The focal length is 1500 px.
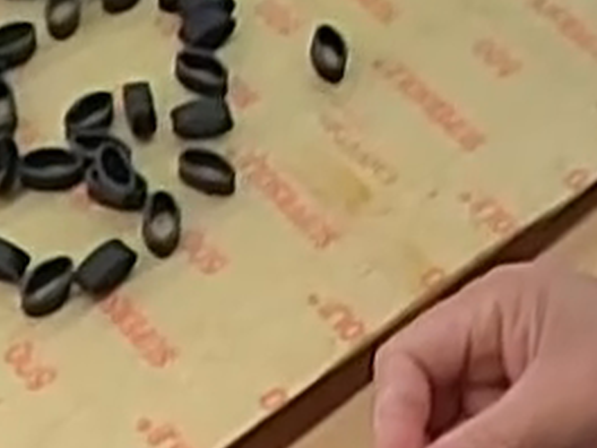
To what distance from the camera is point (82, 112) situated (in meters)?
0.54

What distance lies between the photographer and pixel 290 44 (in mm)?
578

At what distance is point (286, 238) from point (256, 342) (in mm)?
44

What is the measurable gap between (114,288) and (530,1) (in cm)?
21.9

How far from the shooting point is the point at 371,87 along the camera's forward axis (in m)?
0.57

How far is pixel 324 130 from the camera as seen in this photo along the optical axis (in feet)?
1.82

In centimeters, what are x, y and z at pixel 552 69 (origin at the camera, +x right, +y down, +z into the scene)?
(9.8, -6.0, 58.3)

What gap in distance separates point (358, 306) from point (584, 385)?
0.345 ft

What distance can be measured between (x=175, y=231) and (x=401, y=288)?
0.08m

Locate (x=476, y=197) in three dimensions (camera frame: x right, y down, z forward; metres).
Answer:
(0.064, -0.009, 0.541)

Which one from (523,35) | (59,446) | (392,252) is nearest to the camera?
(59,446)

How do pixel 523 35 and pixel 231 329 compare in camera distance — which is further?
pixel 523 35

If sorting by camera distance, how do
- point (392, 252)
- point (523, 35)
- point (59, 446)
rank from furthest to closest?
point (523, 35), point (392, 252), point (59, 446)

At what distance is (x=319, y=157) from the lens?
0.55 m

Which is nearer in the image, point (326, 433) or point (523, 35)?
point (326, 433)

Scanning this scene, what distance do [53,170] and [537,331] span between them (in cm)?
18.6

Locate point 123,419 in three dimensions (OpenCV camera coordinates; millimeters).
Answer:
(-56, 63, 476)

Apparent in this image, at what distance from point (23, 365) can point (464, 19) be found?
9.07 inches

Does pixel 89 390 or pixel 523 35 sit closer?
pixel 89 390

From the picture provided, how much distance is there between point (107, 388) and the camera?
0.48m

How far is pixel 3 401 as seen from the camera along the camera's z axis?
0.48 meters

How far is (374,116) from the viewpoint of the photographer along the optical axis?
560 mm

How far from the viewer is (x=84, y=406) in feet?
1.56
